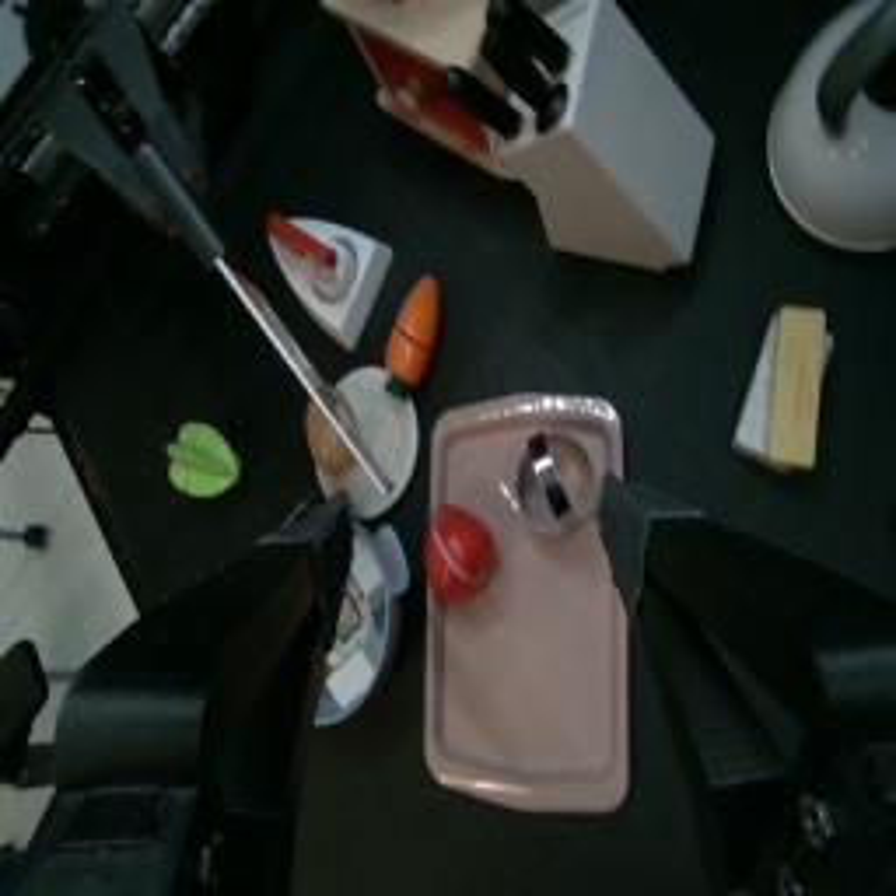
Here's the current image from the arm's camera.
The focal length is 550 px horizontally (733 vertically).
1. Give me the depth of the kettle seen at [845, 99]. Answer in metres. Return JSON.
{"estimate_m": 0.310}
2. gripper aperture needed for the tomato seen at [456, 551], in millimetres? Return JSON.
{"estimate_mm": 51}
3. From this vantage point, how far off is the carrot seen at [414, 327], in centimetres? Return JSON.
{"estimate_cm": 44.8}
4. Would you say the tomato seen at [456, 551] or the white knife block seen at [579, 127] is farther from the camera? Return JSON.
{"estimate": "tomato"}
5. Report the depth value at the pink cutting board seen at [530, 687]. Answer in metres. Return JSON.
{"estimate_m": 0.402}
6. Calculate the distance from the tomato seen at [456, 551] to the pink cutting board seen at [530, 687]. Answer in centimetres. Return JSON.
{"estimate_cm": 9.4}
